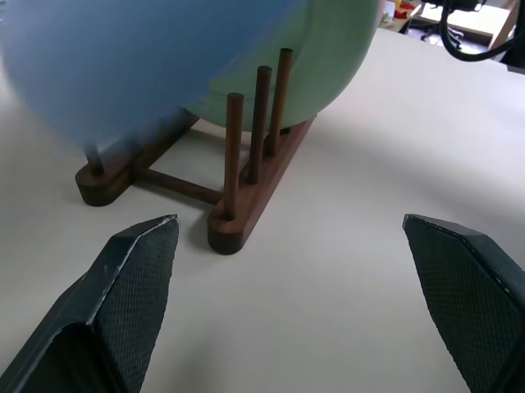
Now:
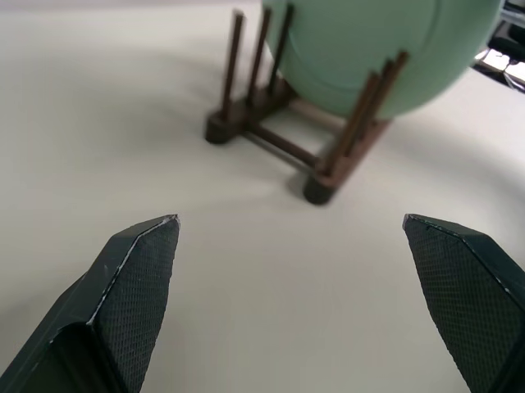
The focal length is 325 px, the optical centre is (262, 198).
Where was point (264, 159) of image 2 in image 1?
[161, 208]
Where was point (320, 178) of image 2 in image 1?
[220, 225]
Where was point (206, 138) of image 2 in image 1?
[85, 202]
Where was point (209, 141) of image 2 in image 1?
[90, 204]
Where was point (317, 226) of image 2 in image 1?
[227, 284]
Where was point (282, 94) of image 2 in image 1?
[178, 121]
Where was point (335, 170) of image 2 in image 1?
[238, 209]
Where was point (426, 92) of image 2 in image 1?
[327, 90]
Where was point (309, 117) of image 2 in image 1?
[217, 138]
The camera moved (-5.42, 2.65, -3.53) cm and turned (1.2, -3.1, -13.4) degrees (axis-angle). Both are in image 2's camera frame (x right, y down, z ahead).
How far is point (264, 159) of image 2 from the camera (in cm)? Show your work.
In image 1: (161, 208)
Lens distortion: small
Corrected for the turn = (161, 208) rotated by (-1.2, 3.1, 13.4) degrees = (179, 193)
Parallax in x = 179 - 264 = -85 px
Pixels from centre = 179 - 262 = -83 px
Depth = (focal length * move right - pixels from centre * move ahead) / parallax = (325 * (-5.42) - (-83) * (-3.53)) / (-85) = (-1761.5 - 292.99) / (-85) = -2054.49 / (-85) = 24.2 cm
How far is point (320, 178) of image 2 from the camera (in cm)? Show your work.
In image 1: (220, 225)
Lens distortion: small
Corrected for the turn = (220, 225) rotated by (-1.2, 3.1, 13.4) degrees = (232, 223)
Parallax in x = 232 - 320 = -88 px
Pixels from centre = 232 - 262 = -30 px
Depth = (focal length * move right - pixels from centre * move ahead) / parallax = (325 * (-5.42) - (-30) * (-3.53)) / (-88) = (-1761.5 - 105.9) / (-88) = -1867.4 / (-88) = 21.2 cm
